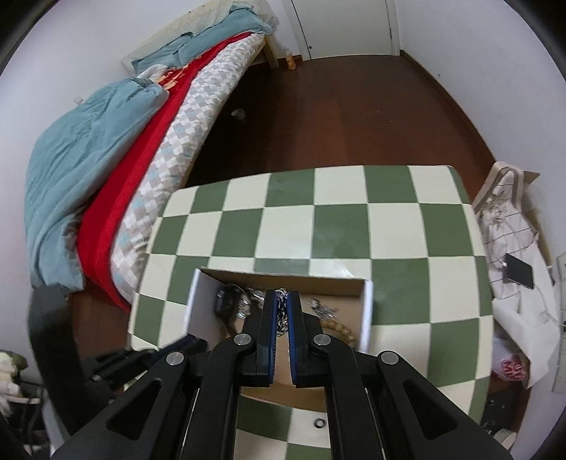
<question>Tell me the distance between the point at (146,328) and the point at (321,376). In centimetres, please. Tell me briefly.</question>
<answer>Approximately 34.9 cm.</answer>
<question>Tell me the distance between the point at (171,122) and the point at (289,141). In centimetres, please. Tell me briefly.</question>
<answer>Approximately 61.8 cm.</answer>
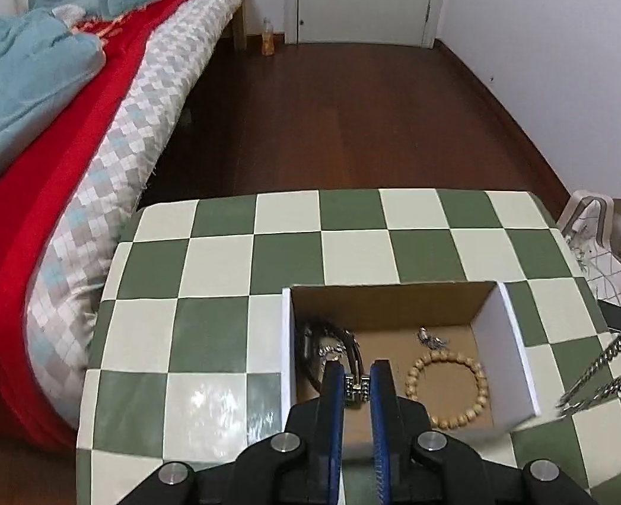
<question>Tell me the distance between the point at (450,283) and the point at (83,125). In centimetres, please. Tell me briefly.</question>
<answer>Approximately 60.2 cm.</answer>
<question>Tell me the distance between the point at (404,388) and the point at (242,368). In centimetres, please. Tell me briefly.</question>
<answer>Approximately 14.0 cm.</answer>
